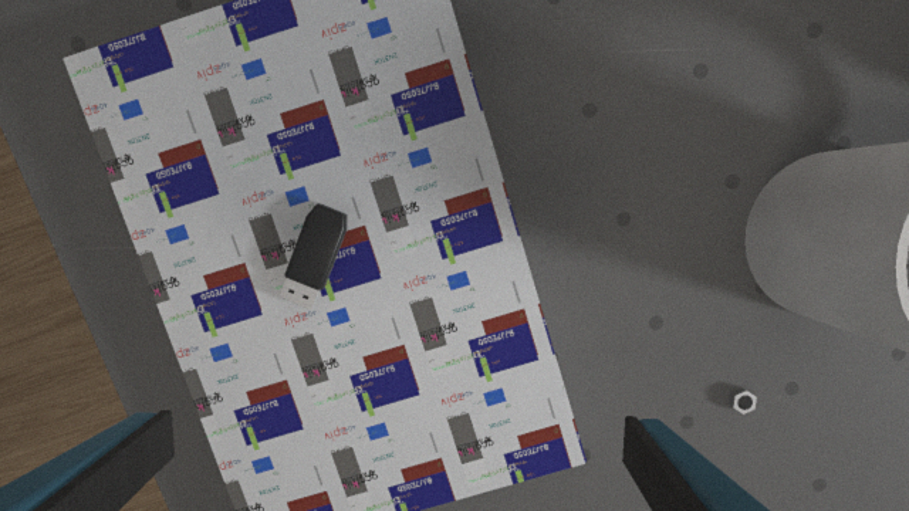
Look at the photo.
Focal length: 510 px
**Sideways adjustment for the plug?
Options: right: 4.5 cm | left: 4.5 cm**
left: 4.5 cm

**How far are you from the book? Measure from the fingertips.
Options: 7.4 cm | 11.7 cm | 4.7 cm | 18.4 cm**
11.7 cm

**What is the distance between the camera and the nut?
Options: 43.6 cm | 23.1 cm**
23.1 cm

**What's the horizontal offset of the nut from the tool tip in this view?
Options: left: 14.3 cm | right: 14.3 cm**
right: 14.3 cm

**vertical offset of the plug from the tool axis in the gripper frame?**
Up: 1.8 cm

